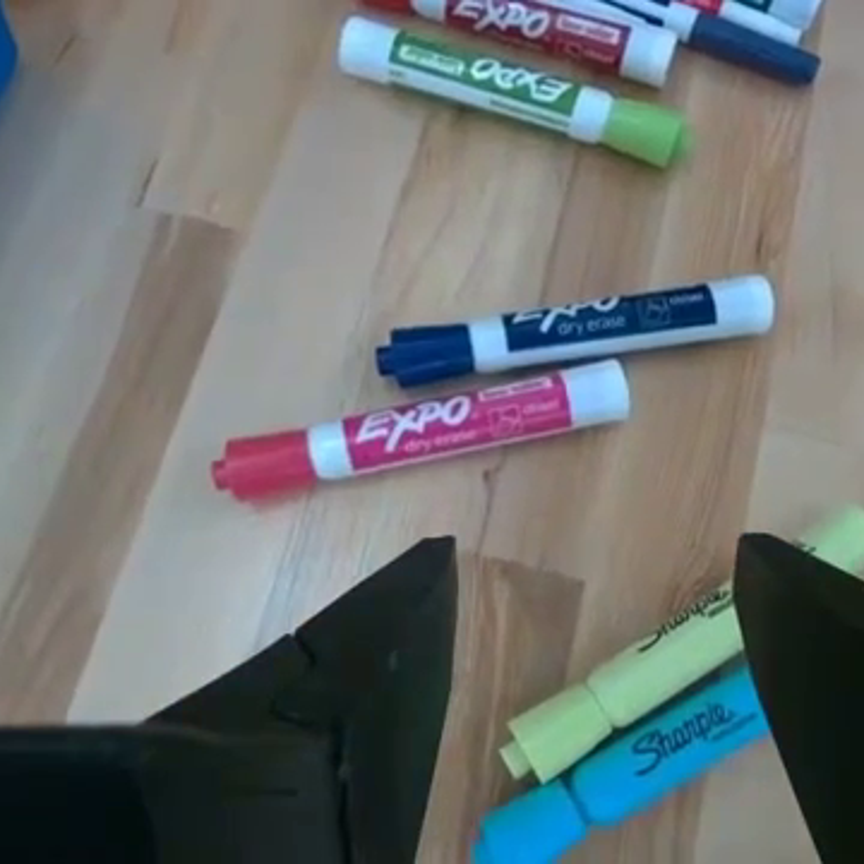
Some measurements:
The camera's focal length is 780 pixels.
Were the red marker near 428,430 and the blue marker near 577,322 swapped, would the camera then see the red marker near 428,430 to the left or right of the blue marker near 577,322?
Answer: right
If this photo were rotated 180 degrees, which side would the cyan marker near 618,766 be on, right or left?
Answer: left
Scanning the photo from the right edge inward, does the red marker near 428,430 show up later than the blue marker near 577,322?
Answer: yes
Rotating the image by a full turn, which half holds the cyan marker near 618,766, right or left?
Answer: right
